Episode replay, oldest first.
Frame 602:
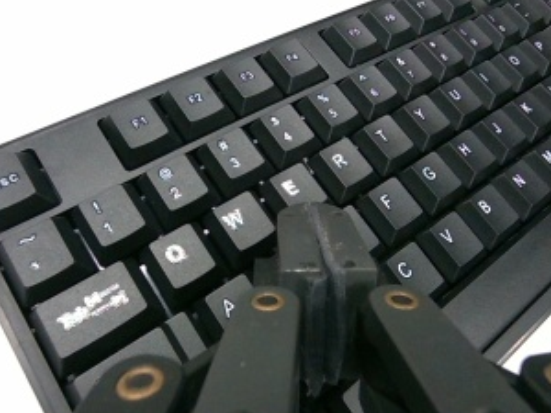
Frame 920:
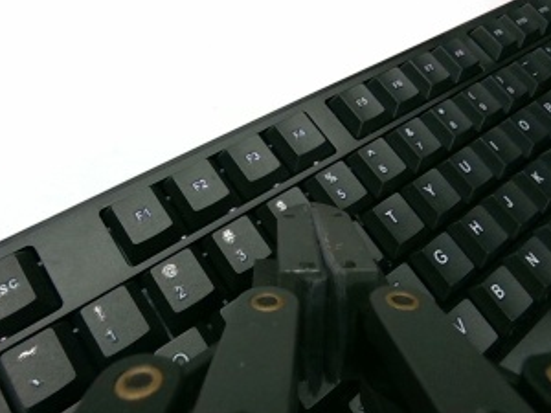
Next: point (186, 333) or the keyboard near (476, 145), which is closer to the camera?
Point (186, 333).
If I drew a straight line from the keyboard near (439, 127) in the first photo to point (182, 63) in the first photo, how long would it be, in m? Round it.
approx 0.10m
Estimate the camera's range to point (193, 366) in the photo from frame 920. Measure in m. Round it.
Depth: 0.06m.
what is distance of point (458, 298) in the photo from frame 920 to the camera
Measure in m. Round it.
About 0.12m.
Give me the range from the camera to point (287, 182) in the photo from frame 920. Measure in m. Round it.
The depth is 0.13m.
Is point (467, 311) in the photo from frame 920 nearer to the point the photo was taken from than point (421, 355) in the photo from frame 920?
nope
